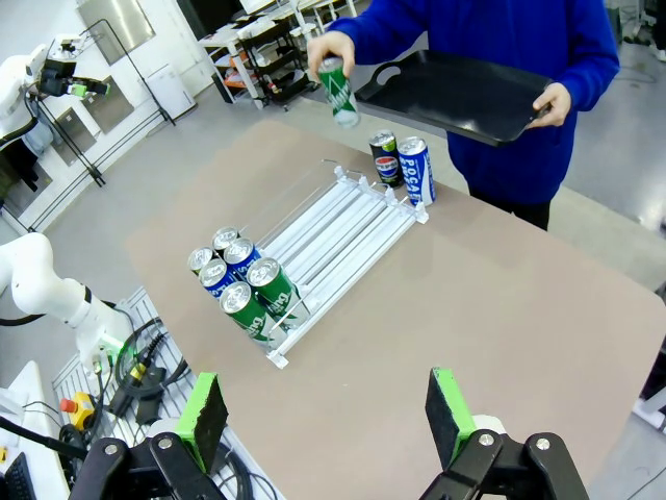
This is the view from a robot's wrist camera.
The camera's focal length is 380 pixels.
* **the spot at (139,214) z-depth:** 110.3 in.
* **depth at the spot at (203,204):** 37.5 in.
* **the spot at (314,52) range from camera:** 24.0 in.
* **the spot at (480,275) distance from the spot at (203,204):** 27.9 in.
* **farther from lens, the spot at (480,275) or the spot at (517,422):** The spot at (480,275).
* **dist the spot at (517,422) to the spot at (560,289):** 8.6 in.
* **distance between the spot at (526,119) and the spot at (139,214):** 115.8 in.
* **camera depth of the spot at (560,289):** 20.4 in.
